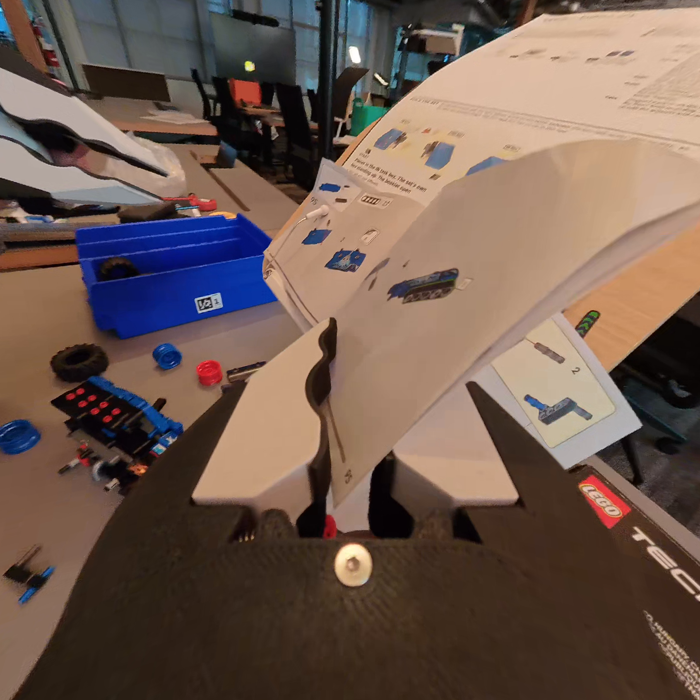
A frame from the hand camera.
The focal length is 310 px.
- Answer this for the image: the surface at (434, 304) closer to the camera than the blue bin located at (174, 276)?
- Yes
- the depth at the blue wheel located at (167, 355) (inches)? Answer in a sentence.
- The blue wheel located at (167, 355) sits 17.5 in from the camera.
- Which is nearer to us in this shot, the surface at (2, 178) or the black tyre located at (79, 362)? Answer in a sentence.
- Between the surface at (2, 178) and the black tyre located at (79, 362), the one more in the foreground is the surface at (2, 178).
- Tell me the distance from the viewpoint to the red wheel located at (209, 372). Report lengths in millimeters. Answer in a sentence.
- In this image, the depth of the red wheel located at (209, 372) is roughly 437 mm.
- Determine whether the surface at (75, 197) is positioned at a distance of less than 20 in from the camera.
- Yes
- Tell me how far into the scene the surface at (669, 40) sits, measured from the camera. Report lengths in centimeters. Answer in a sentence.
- The camera sees the surface at (669, 40) at a depth of 23.6 cm.
